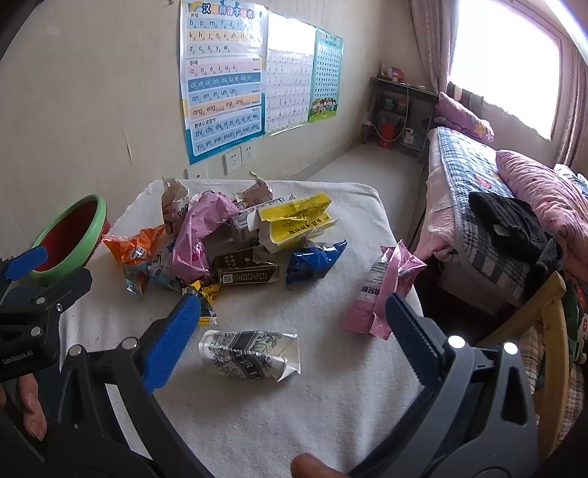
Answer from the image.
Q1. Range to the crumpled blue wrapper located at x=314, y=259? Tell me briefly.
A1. Close to 0.270 m.

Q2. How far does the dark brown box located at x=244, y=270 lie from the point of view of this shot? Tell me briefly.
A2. It's 0.269 m away.

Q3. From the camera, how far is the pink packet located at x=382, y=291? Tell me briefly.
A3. Around 0.235 m.

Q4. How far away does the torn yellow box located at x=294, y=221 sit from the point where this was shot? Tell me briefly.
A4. The torn yellow box located at x=294, y=221 sits about 0.298 m away.

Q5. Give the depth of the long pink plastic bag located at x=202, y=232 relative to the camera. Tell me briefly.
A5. About 0.277 m.

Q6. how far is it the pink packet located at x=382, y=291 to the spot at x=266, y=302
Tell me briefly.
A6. approx 0.140 m

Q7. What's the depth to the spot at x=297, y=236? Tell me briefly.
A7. Maybe 0.294 m.

